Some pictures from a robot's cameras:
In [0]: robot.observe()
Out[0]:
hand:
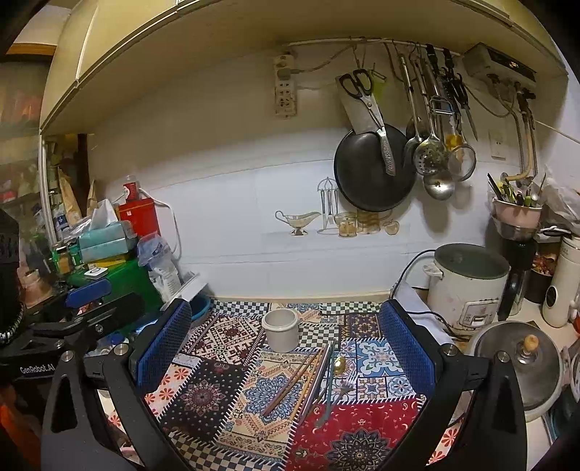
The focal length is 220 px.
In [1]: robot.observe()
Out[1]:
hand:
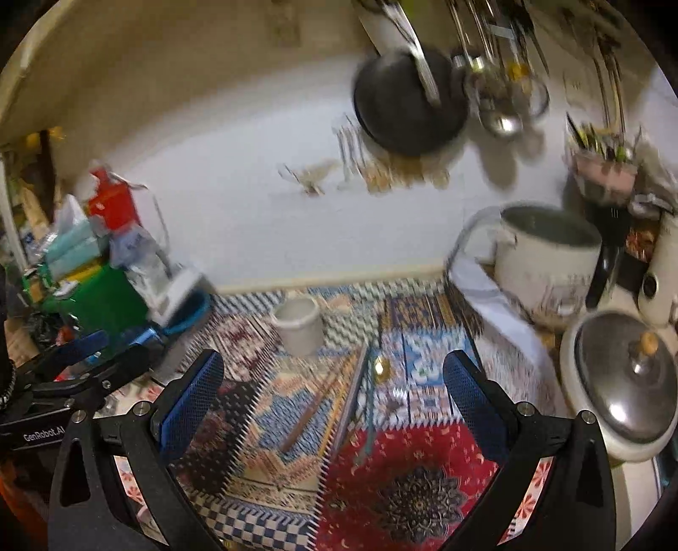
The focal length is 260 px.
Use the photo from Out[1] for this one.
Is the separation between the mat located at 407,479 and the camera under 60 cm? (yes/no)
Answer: yes
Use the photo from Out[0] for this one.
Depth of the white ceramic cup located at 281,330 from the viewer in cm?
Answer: 49.9 cm
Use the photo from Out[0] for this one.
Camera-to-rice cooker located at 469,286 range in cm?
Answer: 38.1 cm
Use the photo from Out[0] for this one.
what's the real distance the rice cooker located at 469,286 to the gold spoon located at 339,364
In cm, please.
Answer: 36.6 cm
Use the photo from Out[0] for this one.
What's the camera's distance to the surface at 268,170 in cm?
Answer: 62.3 cm
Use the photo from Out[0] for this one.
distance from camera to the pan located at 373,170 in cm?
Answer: 50.1 cm
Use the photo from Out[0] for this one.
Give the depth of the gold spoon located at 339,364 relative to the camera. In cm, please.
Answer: 45.8 cm
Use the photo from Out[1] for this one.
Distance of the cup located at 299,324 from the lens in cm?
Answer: 43.8 cm
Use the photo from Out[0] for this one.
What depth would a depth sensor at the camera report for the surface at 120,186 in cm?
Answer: 73.2 cm
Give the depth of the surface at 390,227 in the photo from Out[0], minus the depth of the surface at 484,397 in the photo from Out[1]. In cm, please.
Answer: 53.7 cm
